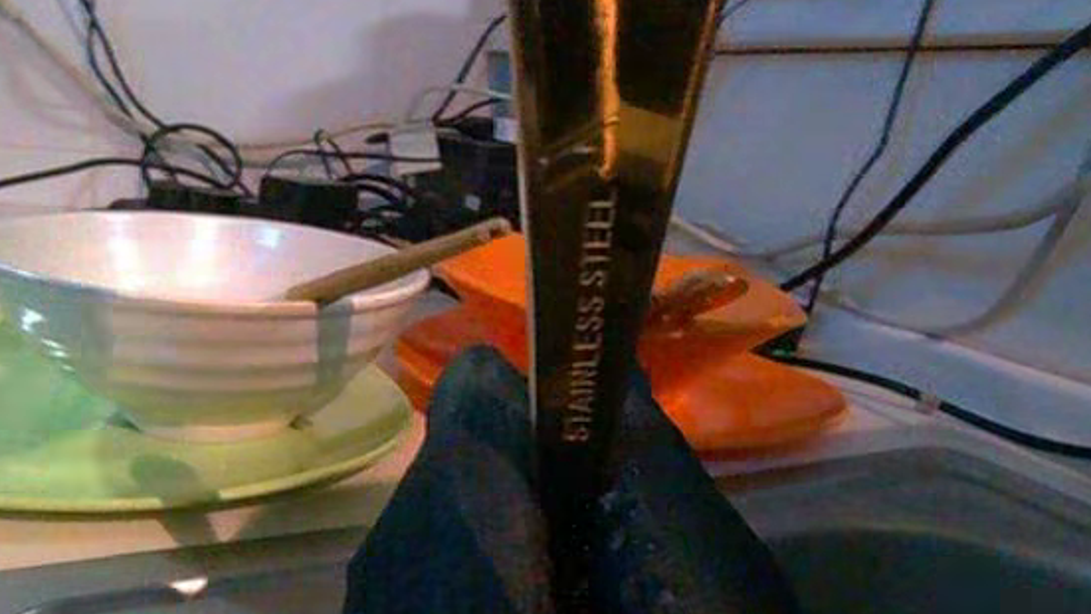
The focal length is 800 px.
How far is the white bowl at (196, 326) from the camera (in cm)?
24.9
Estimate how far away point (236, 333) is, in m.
0.240
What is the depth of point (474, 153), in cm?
71.1
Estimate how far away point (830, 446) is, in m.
0.367
